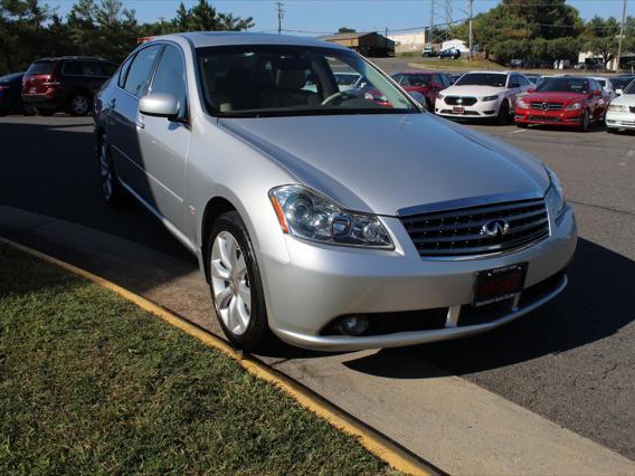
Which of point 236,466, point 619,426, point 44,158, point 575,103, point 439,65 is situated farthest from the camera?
point 439,65

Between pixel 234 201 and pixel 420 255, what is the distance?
963 mm

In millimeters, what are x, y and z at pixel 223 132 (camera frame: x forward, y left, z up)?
(3520, 531, 594)

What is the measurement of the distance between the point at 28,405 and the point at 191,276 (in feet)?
6.06

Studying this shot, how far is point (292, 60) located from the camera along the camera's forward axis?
14.9ft

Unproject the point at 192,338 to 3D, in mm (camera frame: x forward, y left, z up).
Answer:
(3357, 669, -537)

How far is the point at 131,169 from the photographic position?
5.19m

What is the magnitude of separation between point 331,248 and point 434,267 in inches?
18.5

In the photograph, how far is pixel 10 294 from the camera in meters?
3.85

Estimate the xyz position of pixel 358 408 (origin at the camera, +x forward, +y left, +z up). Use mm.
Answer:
(2899, -189, -789)

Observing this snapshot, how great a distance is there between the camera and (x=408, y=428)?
2.75m

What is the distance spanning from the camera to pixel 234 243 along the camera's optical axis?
3219mm

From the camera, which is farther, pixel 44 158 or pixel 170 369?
pixel 44 158

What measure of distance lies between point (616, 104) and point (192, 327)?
15.0m

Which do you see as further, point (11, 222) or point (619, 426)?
point (11, 222)

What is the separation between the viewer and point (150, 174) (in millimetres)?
4574

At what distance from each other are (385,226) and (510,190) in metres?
0.80

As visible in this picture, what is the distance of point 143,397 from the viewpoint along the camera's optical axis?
9.10 ft

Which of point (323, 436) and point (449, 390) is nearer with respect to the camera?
point (323, 436)

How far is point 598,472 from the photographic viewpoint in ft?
8.22

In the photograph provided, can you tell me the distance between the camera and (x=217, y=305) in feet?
11.4

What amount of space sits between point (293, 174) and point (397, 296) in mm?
754

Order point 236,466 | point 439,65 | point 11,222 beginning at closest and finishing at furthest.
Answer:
point 236,466
point 11,222
point 439,65
